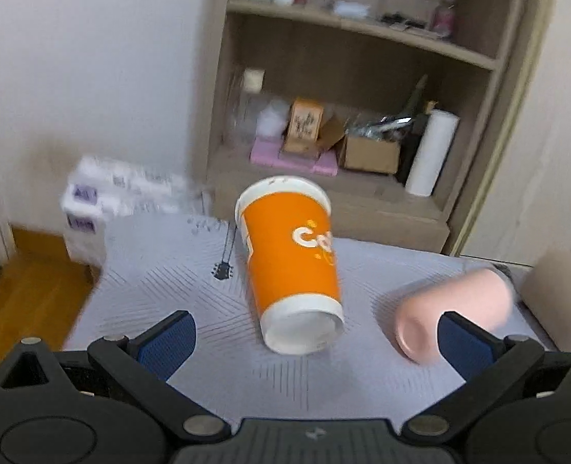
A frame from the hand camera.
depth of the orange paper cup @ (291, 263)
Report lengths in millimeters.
274

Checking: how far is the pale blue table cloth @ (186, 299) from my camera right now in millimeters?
312

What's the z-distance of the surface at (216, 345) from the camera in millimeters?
276

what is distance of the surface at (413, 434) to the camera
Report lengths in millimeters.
56

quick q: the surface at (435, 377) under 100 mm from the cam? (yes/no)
no

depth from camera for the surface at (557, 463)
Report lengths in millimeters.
40

